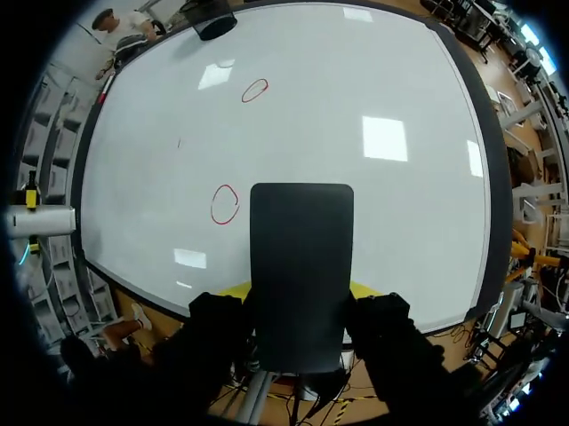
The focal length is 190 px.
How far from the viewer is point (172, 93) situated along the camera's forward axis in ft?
0.699

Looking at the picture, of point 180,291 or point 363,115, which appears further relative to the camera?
point 180,291

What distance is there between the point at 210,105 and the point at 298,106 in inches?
4.80

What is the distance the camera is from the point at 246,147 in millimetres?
198

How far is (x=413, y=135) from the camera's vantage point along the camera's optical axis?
0.583ft

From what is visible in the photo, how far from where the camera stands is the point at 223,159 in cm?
20.1

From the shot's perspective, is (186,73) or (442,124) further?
(186,73)

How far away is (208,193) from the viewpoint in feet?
0.665

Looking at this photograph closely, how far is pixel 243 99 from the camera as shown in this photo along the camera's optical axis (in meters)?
0.200

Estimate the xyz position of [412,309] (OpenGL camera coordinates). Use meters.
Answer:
(0.146, -0.119, -0.176)

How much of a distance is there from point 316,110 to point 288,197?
0.156 meters

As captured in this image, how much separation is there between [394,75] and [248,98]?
20.1cm

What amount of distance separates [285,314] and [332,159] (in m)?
0.156

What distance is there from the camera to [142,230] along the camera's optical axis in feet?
0.707

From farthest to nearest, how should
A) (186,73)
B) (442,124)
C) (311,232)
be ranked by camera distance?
(186,73), (442,124), (311,232)

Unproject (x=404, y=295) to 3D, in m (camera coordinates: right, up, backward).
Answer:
(0.129, -0.098, -0.178)

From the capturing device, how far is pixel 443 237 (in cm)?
17.4

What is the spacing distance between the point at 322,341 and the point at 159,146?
0.304 metres

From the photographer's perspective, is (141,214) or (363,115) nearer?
(363,115)

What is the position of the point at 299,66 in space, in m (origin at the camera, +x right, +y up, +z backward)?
(0.005, 0.196, -0.192)

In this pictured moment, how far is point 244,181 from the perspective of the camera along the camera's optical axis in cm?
19.8

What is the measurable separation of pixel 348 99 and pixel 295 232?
187 mm

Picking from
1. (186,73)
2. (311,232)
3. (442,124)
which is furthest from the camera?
(186,73)
